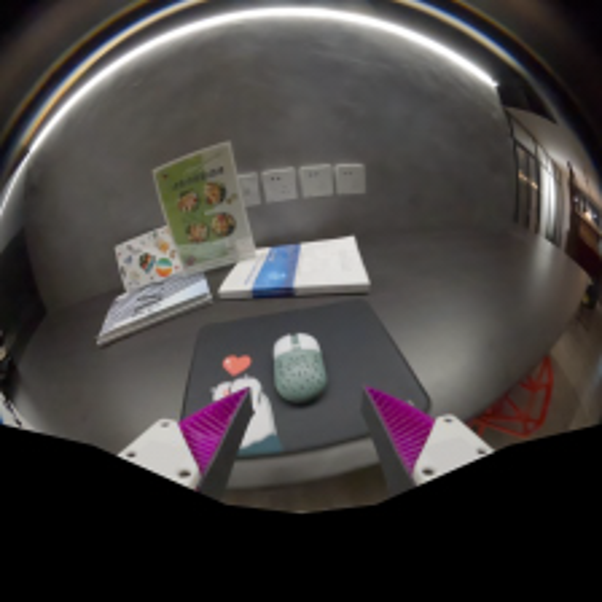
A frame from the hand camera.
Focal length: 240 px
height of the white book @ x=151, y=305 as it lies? 0.9 inches
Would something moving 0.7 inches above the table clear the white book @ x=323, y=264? No
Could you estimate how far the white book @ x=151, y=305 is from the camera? 18.3 inches
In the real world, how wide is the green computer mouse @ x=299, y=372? 2.2 inches
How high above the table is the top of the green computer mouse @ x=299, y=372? 1.3 inches
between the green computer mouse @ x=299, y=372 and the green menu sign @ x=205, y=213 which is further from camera The green menu sign
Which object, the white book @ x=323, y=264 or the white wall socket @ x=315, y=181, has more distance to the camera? The white wall socket
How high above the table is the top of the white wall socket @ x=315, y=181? 9.0 inches
